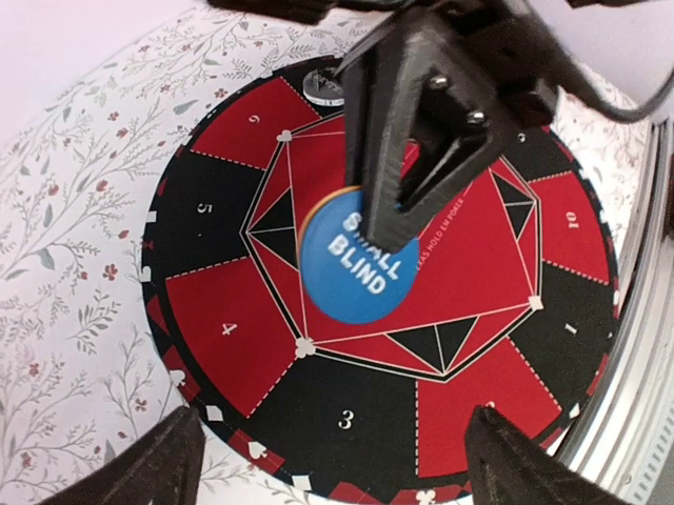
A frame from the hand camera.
In the gripper's forward direction, the gap from the tips to the blue disc measures 4.3 cm.
The approach-axis offset between the TCP and the striped chip is 35.4 cm.
Laterally, the striped chip lies away from the gripper tips by 1.2 cm left.
